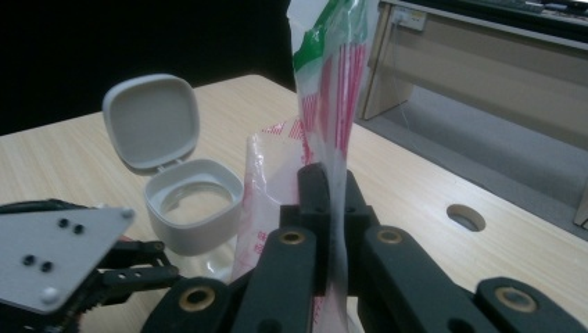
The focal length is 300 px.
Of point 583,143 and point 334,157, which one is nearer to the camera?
point 334,157

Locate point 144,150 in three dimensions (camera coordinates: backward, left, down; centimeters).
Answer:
(-25.4, 12.6, -1.3)

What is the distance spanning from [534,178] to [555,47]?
27.97 inches

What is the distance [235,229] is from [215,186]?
0.164 feet

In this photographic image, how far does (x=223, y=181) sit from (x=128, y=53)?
1.530 feet

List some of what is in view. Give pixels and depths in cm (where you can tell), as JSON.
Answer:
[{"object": "thin bag", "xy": [333, 83]}, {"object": "jar", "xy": [194, 208], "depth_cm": 36.6}]

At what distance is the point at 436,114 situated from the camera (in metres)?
2.080

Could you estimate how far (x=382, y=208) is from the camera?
0.399 meters

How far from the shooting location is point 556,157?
1.788 m

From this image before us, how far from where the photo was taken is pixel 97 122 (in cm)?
49.6

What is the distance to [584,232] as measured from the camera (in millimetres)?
1311

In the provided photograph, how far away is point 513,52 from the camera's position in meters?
1.291

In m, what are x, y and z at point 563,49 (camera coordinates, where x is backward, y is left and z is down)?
(-1.186, -1.069, -0.463)

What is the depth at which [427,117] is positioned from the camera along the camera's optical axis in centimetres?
203.1

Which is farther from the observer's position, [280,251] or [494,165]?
[494,165]

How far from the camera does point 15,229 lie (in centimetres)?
13.3

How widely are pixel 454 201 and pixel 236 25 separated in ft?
2.011

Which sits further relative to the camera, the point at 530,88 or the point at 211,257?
the point at 530,88
